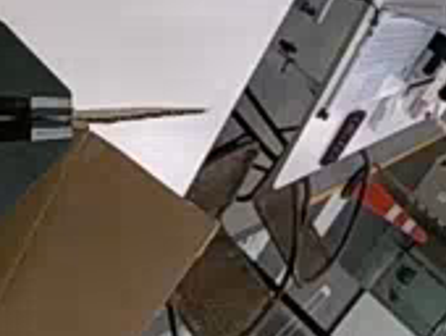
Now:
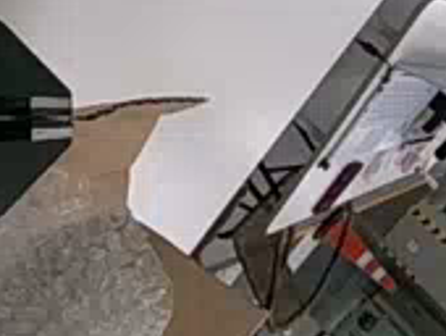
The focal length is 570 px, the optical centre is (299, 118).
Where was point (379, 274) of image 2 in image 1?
[408, 226]
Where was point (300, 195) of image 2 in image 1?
[302, 147]
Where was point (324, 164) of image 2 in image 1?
[322, 113]
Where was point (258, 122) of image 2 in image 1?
[223, 65]
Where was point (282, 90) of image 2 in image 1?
[242, 31]
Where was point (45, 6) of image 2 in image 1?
out of view
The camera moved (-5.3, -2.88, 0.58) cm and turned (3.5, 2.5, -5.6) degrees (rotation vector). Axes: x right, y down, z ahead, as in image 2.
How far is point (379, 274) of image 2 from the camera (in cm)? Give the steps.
In image 1: (408, 226)
Lens distortion: small
Without the rotation = (408, 226) rotated by (-3.5, -2.5, 5.6) degrees = (371, 271)
Parallax in x = 371 − 379 = -8 px, too small to triangulate
Depth by eye ≈ 486.1 cm
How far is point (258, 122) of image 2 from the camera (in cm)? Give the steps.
In image 1: (223, 65)
Lens distortion: small
Without the rotation = (223, 65) rotated by (-3.5, -2.5, 5.6) degrees = (202, 91)
Parallax in x = 202 − 258 = -56 px
Pixels from centre = 202 − 299 = -97 px
Depth = (focal length × move right − pixels from centre × move ahead) / parallax = (570 × (-5.3) − (-97) × 0.58) / (-56) = (-3021 − (-56.26)) / (-56) = -2964.74 / (-56) = 52.9 cm
